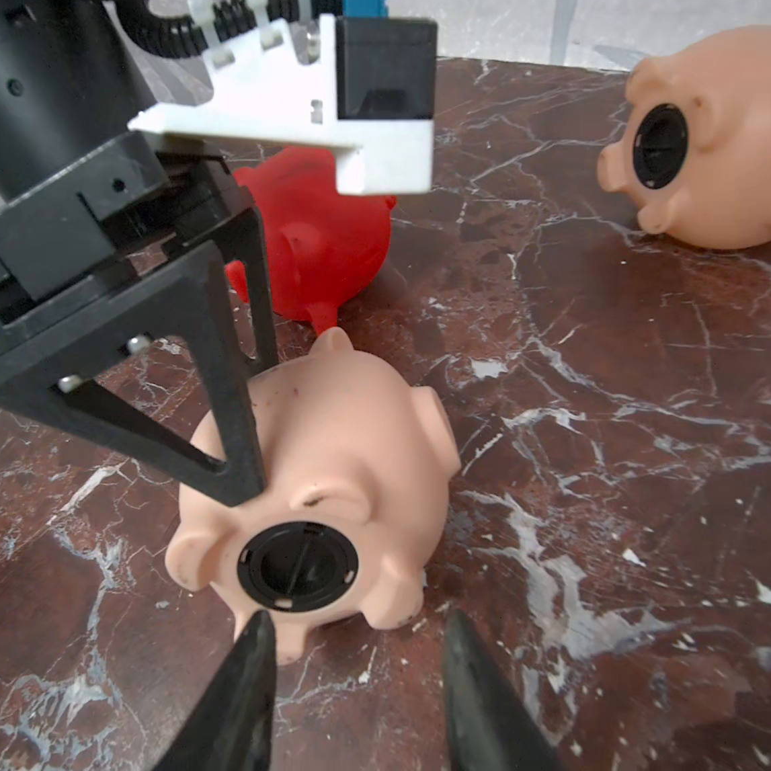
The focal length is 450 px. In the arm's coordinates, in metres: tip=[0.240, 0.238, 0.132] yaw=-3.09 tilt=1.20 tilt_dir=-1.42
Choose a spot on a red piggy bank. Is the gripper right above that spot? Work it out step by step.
Red piggy bank: pixel (326, 231)
Going straight down, the gripper lands at: (432, 715)
Offset right in the image ≈ -0.031 m
Offset up in the image ≈ 0.220 m
Image right, in the arm's axes = (cos(yaw), sin(yaw)) = (cos(-3.09), sin(-3.09)) = (-0.999, -0.052)
Image up, in the arm's axes = (-sin(yaw), cos(yaw)) = (0.052, -0.999)
Move = offset right * image right + offset up * image up = -0.031 * (-0.999, -0.052) + 0.220 * (0.052, -0.999) = (0.042, -0.218) m
Goal = tip + move = (0.240, 0.238) + (0.042, -0.218) = (0.282, 0.020) m
Distance to move = sqrt(0.042^2 + (-0.218)^2) = 0.222 m
Lined up (within 0.02 m)? 0.222 >= 0.02, so no
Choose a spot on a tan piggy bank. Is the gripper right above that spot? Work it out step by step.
Tan piggy bank: pixel (739, 153)
Going straight down, the gripper lands at: (432, 715)
Offset right in the image ≈ 0.190 m
Offset up in the image ≈ 0.207 m
Image right, in the arm's axes = (cos(yaw), sin(yaw)) = (cos(-3.09), sin(-3.09)) = (-0.999, -0.052)
Image up, in the arm's axes = (-sin(yaw), cos(yaw)) = (0.052, -0.999)
Move = offset right * image right + offset up * image up = 0.190 * (-0.999, -0.052) + 0.207 * (0.052, -0.999) = (-0.179, -0.217) m
Goal = tip + move = (0.240, 0.238) + (-0.179, -0.217) = (0.061, 0.021) m
Distance to move = sqrt((-0.179)^2 + (-0.217)^2) = 0.281 m
Lined up (within 0.02 m)? 0.281 >= 0.02, so no
